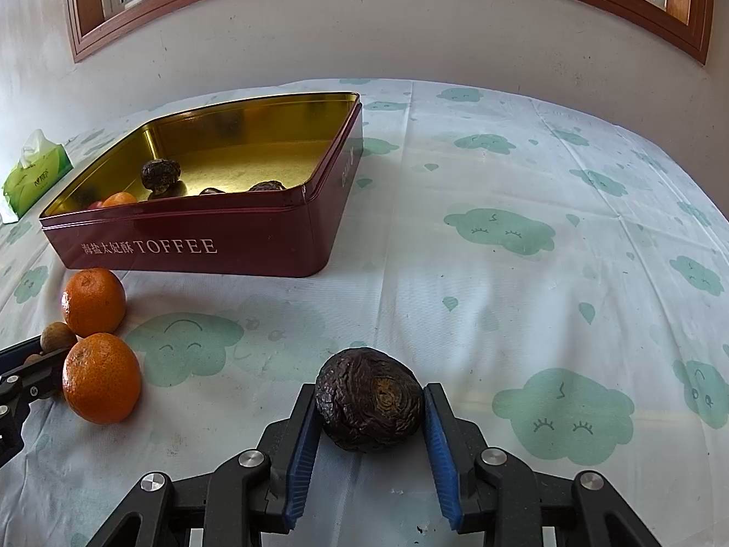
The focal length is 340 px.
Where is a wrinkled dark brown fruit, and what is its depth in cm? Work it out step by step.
Pixel: (368, 397)
Edge pixels: (316, 399), (422, 399)
Size in pixels = 422 - 316 = 106 px
Real size ~ 3.5 cm
Depth = focal length * real size / size in pixels = 340 * 3.5 / 106 = 11.2 cm
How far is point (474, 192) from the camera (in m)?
0.225
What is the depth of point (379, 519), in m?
0.099
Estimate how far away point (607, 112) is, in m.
0.464
